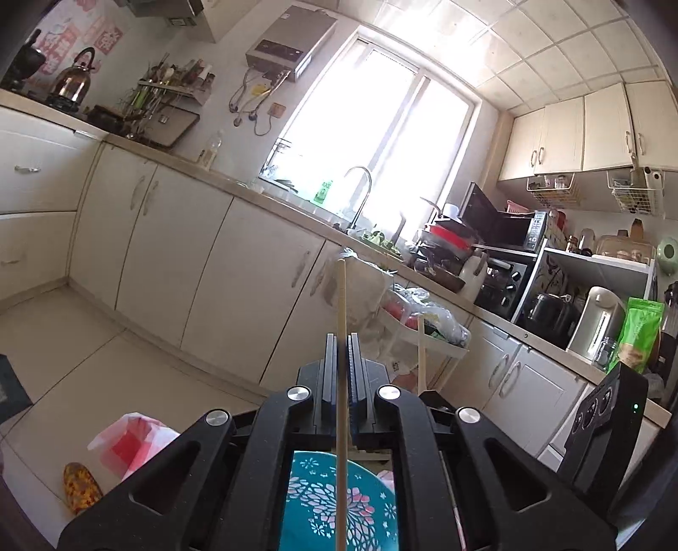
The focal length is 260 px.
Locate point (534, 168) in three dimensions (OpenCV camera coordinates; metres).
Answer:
(1.190, -0.646, 1.133)

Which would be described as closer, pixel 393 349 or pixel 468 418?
pixel 468 418

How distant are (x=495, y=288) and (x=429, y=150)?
1.007 m

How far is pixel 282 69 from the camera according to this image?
1.103m

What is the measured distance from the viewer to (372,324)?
2.954 ft

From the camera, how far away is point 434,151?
61.36 inches

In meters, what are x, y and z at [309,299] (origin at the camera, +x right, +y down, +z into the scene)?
(-0.099, 0.088, 0.951)

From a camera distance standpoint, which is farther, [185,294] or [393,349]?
[185,294]

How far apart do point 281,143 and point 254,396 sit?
1.347m

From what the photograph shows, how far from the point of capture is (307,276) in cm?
93.9

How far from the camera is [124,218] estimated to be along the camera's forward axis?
772mm

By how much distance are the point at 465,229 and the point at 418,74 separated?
124.2cm

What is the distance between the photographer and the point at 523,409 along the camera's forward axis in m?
0.613

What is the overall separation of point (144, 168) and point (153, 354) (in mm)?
761

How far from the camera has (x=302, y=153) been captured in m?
1.416

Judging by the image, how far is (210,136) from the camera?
3.966ft

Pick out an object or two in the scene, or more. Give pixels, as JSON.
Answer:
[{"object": "slipper", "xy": [81, 487]}, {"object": "wooden chopstick", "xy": [341, 297]}, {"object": "teal cut-out basket", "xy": [317, 501]}]

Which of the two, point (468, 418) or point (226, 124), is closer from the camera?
point (468, 418)
